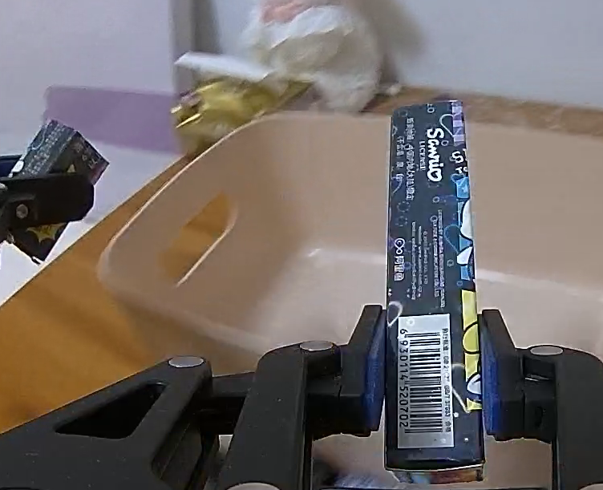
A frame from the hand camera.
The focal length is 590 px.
(1) Could you check if the point at column 249, row 162 is closer to the camera than 7.2 in? (Y/N)
Solution: N
(2) Calculate the distance from the point at column 81, row 71 to the point at column 333, row 180. I need it in inches. Roughly is fine.
Solution: 27 in
(3) Determine whether the point at column 233, row 193 is located at a distance greater than 10 in from the camera. (Y/N)
Solution: Y
(4) Tell me the distance between the camera and the point at column 179, row 425. I need it in inches. Roughly is fine.
Solution: 3 in
(5) What distance separates the point at column 27, row 61 from the point at column 179, row 425, in inches? Roughly is fine.
Solution: 44 in
